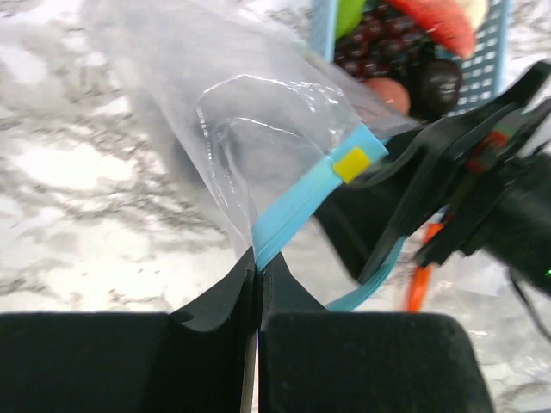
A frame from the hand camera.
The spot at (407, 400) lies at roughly 2.8 centimeters from the camera.
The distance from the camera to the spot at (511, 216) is 15.7 centimeters.
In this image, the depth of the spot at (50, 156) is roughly 33.4 centimeters.
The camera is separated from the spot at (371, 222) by 18.5 centimeters.
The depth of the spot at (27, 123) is 32.7 centimeters.
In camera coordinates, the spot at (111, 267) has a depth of 35.9 centimeters.
